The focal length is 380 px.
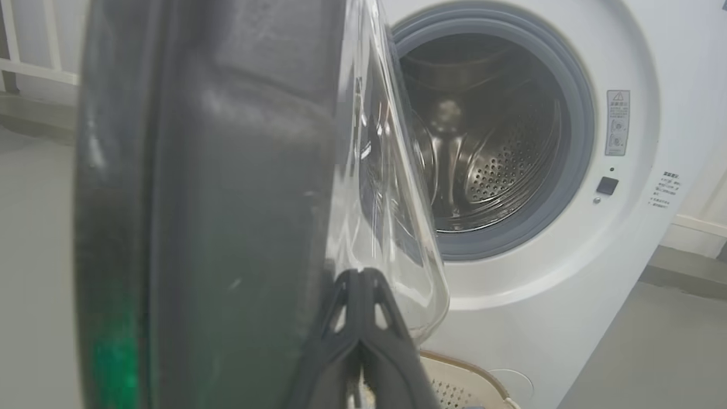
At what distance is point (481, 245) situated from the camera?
548mm

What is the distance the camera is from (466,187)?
551mm

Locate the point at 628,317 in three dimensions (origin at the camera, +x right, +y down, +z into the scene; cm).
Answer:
(72.2, 30.9, 102.0)

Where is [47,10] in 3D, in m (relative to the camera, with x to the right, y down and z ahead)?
(-1.107, -0.682, 1.324)

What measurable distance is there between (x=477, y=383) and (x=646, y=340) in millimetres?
655

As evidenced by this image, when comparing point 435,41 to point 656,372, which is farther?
point 656,372

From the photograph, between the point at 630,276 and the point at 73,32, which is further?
the point at 73,32

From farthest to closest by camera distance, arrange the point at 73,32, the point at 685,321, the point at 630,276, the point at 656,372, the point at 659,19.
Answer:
the point at 73,32 → the point at 685,321 → the point at 656,372 → the point at 630,276 → the point at 659,19

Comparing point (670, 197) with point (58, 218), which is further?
point (58, 218)

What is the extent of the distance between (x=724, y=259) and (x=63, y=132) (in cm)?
243.2

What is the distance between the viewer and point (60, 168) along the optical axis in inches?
50.00

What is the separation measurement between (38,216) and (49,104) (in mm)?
793

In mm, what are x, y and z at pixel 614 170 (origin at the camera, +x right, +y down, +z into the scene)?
(317, -42, 478)

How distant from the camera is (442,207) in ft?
1.87

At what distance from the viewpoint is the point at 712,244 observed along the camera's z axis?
1340 mm

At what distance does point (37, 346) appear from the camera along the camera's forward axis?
643 mm

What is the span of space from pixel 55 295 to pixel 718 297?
1856 millimetres

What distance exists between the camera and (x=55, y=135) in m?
1.41

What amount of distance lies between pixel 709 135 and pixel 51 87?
6.412 ft

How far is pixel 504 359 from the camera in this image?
60.4 cm

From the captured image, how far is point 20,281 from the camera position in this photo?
30.43 inches

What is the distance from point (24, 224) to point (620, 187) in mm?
1273

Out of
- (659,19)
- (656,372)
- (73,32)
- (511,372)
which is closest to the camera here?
(659,19)
